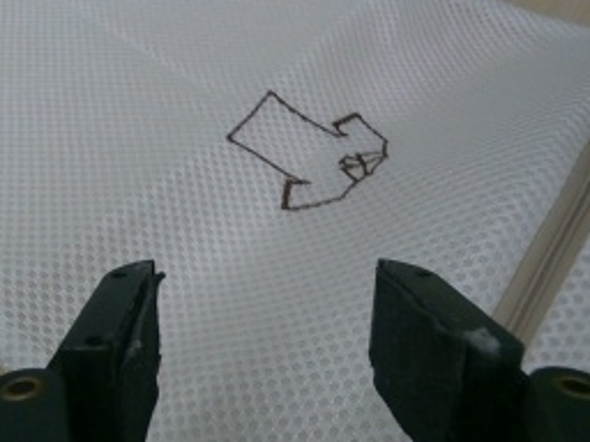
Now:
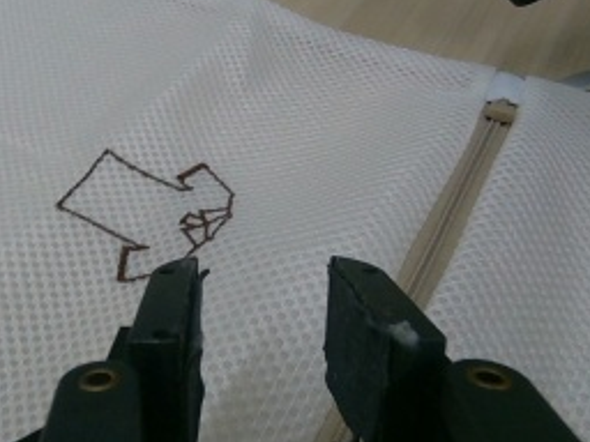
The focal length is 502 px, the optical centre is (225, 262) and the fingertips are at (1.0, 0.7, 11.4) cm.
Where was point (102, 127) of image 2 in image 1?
[266, 70]
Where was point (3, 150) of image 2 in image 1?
[174, 82]
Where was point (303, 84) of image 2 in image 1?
[450, 45]
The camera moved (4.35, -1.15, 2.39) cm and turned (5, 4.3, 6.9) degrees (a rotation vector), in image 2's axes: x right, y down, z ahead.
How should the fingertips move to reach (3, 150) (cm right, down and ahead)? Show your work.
In image 1: (174, 82)
Lens distortion: small
Without the rotation = (174, 82) rotated by (-5, -4.3, -6.9) degrees = (119, 138)
Disparity in x = 119 - 3 = 116 px
Pixels from centre = 119 - 225 = -106 px
Depth = (focal length * move right - pixels from centre * move ahead) / disparity = (502 * 4.35 - (-106) * 2.39) / 116 = (2183.7 - (-253.34)) / 116 = 2437.04 / 116 = 21.0 cm
Right of the camera = (x - centre x) * depth / focal length = (3 - 225) * 21.0 / 502 = -9.3 cm
Down from the camera = (y - centre y) * depth / focal length = (150 - 262) * 21.0 / 502 = -4.7 cm
Offset = (right, down, depth) - fingertips = (-9.3, -4.7, 21.0) - (1.0, 0.7, 11.4) = (-10.3, -5.4, 9.6) cm
Between the fingers? no
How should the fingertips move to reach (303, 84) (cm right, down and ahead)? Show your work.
In image 1: (450, 45)
Lens distortion: small
Without the rotation = (450, 45) rotated by (-5, -4.3, -6.9) degrees = (376, 79)
Disparity in x = 376 - 303 = 73 px
Pixels from centre = 376 - 225 = 151 px
Depth = (focal length * move right - pixels from centre * move ahead) / disparity = (502 * 4.35 - 151 * 2.39) / 73 = (2183.7 - 360.89) / 73 = 1822.81 / 73 = 25.0 cm
Right of the camera = (x - centre x) * depth / focal length = (303 - 225) * 25.0 / 502 = 3.9 cm
Down from the camera = (y - centre y) * depth / focal length = (84 - 262) * 25.0 / 502 = -8.9 cm
Offset = (right, down, depth) - fingertips = (3.9, -8.9, 25.0) - (1.0, 0.7, 11.4) = (2.9, -9.6, 13.6) cm
Between the fingers? no
